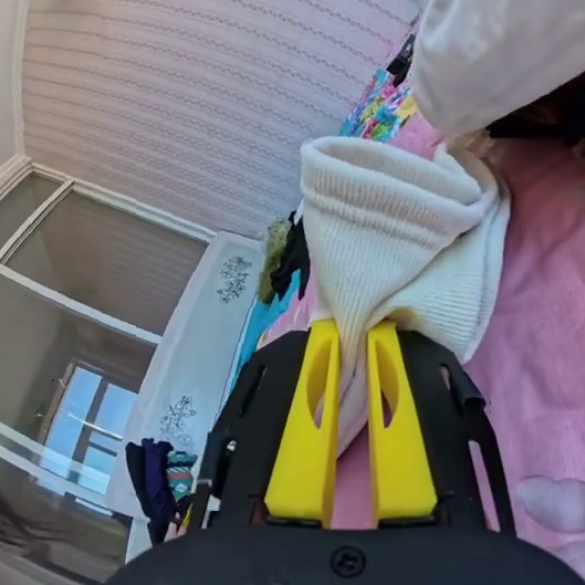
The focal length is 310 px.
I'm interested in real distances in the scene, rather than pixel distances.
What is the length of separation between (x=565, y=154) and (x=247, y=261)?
86.30 inches

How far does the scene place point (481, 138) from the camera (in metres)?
0.308

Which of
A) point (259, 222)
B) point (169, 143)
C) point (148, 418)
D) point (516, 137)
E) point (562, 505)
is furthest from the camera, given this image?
point (259, 222)

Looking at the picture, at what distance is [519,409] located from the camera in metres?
0.148

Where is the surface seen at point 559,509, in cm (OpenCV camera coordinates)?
(13.2, 11.0, 9.4)

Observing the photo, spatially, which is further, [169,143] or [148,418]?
[169,143]

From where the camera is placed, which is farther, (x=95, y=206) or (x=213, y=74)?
(x=95, y=206)

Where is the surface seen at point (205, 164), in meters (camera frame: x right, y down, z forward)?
(-0.620, -0.880, 2.047)

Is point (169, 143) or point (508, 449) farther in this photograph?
point (169, 143)

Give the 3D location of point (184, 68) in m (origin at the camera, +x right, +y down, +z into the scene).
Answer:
(-0.689, -1.324, 1.557)

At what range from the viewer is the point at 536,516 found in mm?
103

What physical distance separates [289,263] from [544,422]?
3.726 feet

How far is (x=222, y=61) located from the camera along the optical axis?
4.988 ft

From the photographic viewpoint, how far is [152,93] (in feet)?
5.533

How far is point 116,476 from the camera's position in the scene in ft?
4.297

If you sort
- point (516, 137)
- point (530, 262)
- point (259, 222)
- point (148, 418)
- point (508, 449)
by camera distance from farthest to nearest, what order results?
point (259, 222) > point (148, 418) > point (516, 137) > point (530, 262) > point (508, 449)

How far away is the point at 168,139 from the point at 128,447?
1.841 metres

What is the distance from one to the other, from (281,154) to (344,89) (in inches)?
22.56

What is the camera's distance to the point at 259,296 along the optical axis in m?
1.676

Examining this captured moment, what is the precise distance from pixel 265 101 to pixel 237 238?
1.049m

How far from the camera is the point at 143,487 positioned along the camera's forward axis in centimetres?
95.8

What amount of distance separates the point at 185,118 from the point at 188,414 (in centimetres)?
177.0

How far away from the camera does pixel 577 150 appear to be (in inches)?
6.34
